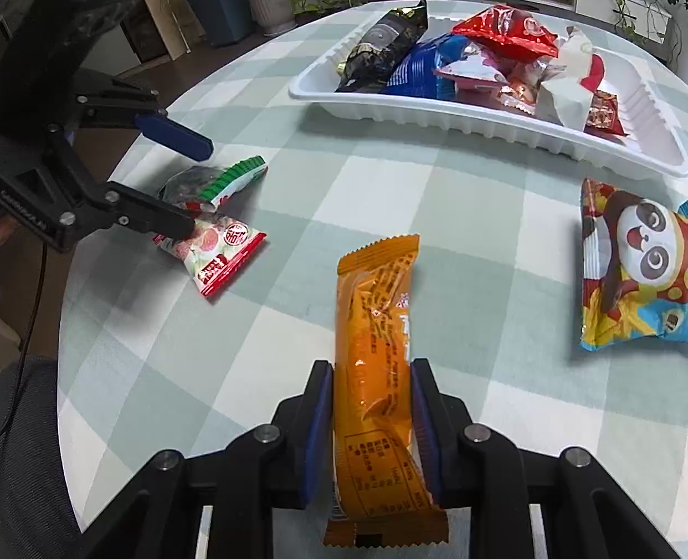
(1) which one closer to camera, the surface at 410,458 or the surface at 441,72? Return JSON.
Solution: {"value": "surface at 410,458"}
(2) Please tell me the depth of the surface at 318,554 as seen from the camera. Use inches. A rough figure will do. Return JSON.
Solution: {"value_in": 4}
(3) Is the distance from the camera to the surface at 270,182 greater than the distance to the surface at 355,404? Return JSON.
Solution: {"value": true}
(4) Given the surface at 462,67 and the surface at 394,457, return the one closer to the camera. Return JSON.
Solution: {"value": "surface at 394,457"}
